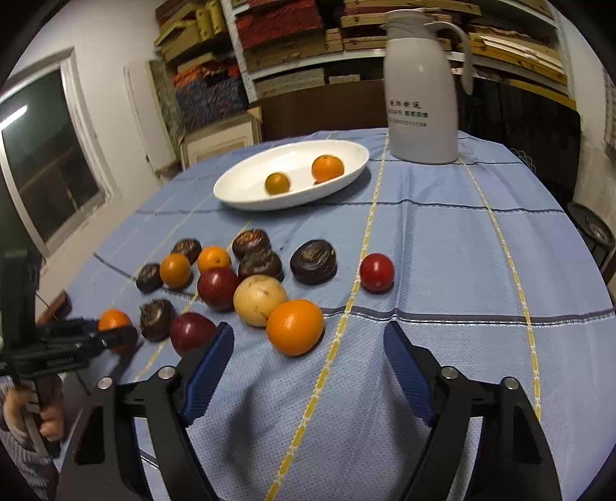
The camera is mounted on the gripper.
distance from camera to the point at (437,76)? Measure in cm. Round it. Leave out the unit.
25
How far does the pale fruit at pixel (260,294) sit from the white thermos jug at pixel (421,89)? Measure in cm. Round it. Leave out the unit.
38
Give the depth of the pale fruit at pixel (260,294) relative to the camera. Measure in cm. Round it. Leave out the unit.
17
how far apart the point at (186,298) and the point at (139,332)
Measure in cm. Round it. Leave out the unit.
7
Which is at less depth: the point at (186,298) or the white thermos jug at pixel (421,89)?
point at (186,298)
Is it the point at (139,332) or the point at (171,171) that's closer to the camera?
point at (139,332)
